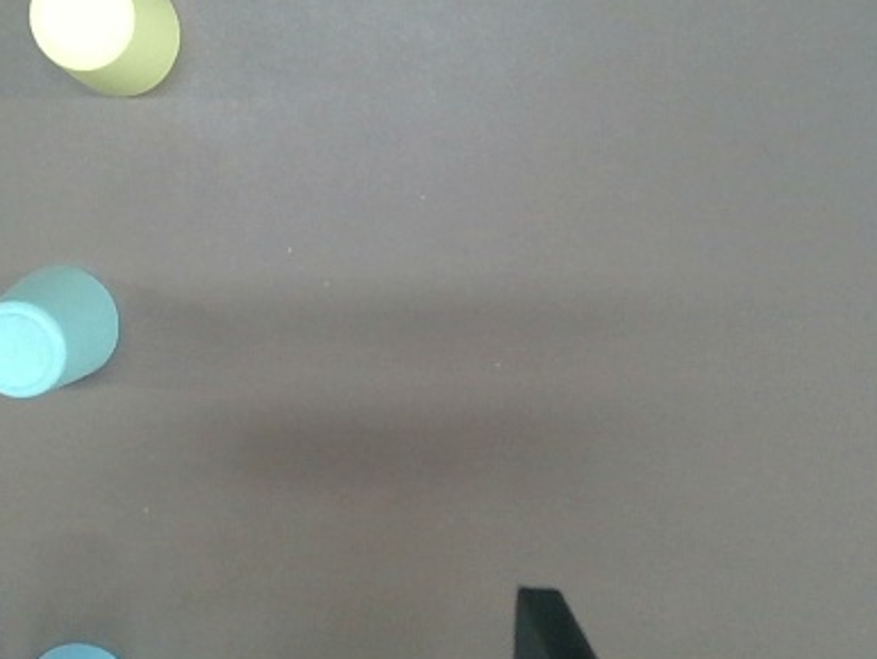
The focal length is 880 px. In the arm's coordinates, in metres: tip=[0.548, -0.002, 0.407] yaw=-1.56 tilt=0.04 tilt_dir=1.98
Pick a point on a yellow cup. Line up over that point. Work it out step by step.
Yellow cup: pixel (103, 21)
Going straight down, the gripper lands at: (323, 296)
Offset right in the image ≈ -0.112 m
Offset up in the image ≈ 0.161 m
Image right, in the arm's axes = (cos(yaw), sin(yaw)) = (cos(-1.56), sin(-1.56)) = (0.011, -1.000)
Image up, in the arm's axes = (-sin(yaw), cos(yaw)) = (1.000, 0.011)
Move = offset right * image right + offset up * image up = -0.112 * (0.011, -1.000) + 0.161 * (1.000, 0.011) = (0.160, 0.114) m
New position = tip + move = (0.548, -0.002) + (0.160, 0.114) = (0.708, 0.112) m
Distance to move = sqrt(0.160^2 + 0.114^2) = 0.196 m
Lined up before moving (within 0.02 m)? 0.196 >= 0.02, so no
